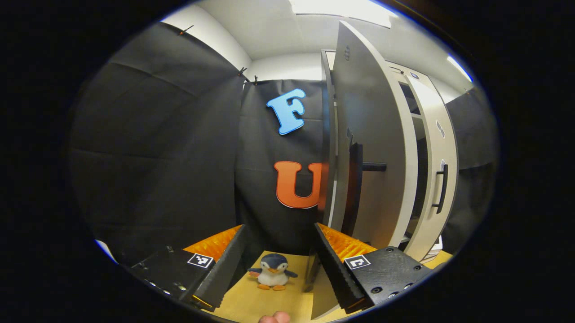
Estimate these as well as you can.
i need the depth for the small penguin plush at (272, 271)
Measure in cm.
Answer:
approximately 35.5 cm
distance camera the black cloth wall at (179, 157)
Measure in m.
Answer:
approximately 0.441 m
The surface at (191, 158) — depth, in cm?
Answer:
approximately 48.7 cm
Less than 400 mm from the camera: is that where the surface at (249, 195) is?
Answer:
no
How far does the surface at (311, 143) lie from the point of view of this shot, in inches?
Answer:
approximately 30.9 in
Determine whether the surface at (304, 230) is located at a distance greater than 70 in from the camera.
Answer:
no
